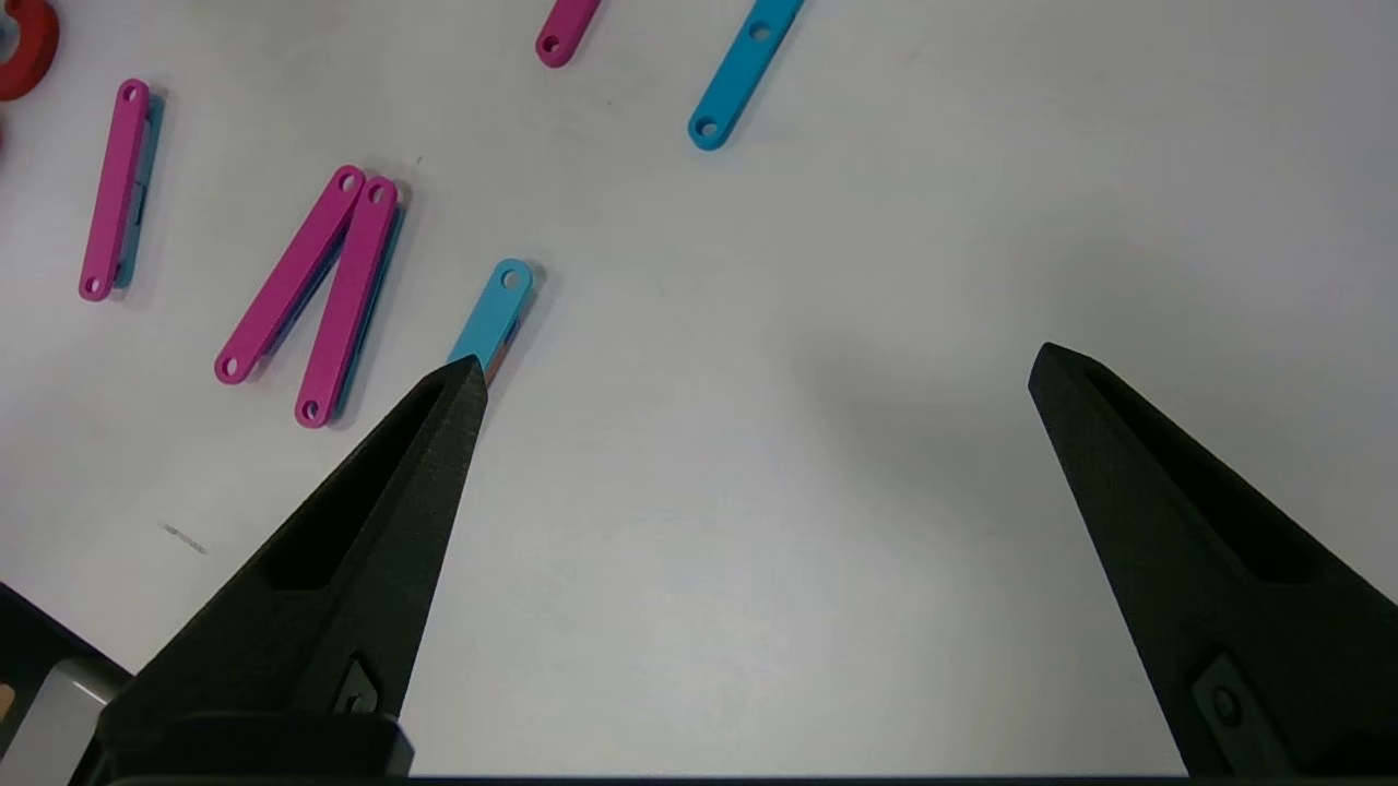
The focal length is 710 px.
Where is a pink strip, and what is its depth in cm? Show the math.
Position in the image: (133, 94)
Opposite edges: (93, 300), (137, 79)
Size in the image = √((137 − 93)² + (300 − 79)²) = 225 px
Real size ≈ 12.8 cm
Depth = focal length × real size / size in the image = 710 × 12.8 / 225 = 40.4 cm
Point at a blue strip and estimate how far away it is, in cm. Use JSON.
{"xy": [745, 63], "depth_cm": 32.0}
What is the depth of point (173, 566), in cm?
36.6
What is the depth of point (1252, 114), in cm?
27.6
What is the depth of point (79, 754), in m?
0.433
